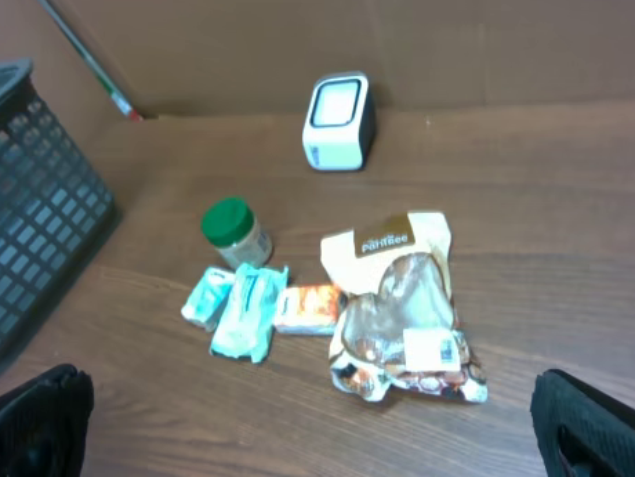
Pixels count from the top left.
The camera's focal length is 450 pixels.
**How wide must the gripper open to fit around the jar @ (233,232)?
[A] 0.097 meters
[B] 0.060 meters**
B

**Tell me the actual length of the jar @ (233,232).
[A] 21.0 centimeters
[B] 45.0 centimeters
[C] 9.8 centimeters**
C

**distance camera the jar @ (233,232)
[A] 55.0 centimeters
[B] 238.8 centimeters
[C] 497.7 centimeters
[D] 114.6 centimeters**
A

